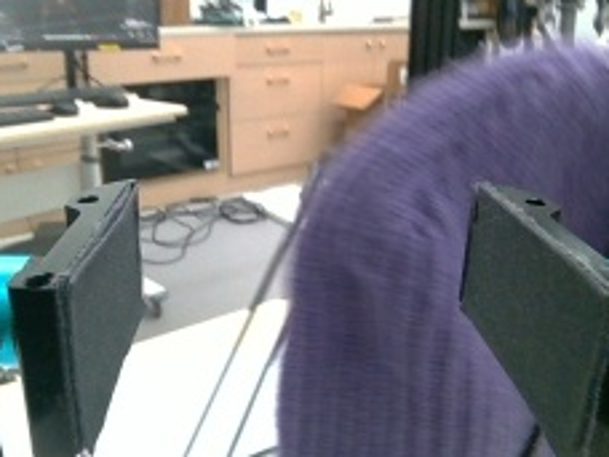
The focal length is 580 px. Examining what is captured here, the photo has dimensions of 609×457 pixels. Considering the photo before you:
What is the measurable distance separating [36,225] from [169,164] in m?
0.673

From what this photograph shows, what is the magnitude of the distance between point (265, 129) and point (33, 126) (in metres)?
1.647

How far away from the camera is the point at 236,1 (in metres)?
2.979

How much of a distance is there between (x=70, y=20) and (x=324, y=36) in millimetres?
1576

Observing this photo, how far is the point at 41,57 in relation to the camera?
221.3 cm

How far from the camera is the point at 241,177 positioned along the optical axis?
9.469ft

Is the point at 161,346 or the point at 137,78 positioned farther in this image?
the point at 137,78

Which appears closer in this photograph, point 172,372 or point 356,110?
point 172,372

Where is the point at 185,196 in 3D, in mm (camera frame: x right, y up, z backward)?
(-573, 155, -2731)

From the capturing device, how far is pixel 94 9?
5.424 ft

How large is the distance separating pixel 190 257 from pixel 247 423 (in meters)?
1.837

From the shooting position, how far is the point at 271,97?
2845 mm

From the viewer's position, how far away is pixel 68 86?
1.802 metres

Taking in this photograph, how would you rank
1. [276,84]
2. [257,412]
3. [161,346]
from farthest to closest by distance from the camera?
[276,84] > [161,346] > [257,412]

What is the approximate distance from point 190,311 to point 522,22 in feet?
9.410

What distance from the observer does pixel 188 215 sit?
8.544 ft

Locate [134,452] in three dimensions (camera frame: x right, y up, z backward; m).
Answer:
(-0.101, -0.132, -0.340)

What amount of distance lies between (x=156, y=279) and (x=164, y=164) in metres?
0.857

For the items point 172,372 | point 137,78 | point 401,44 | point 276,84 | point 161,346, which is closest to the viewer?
point 172,372

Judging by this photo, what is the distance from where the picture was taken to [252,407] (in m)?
0.383

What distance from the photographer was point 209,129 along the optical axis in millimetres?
2757

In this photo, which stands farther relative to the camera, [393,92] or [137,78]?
[393,92]

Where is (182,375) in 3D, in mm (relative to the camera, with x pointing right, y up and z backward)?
(-88, -105, -414)
